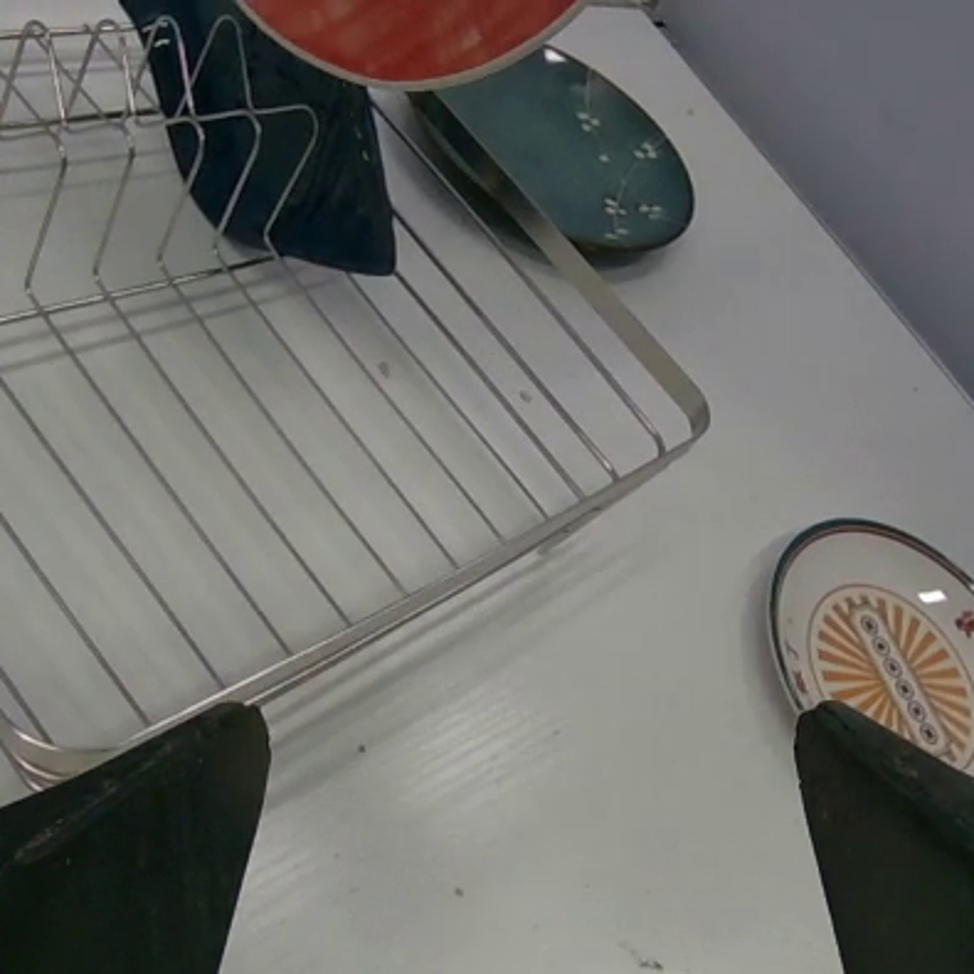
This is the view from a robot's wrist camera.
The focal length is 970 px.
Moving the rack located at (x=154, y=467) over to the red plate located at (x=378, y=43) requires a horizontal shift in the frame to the right.
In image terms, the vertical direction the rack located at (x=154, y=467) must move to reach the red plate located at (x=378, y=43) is up.
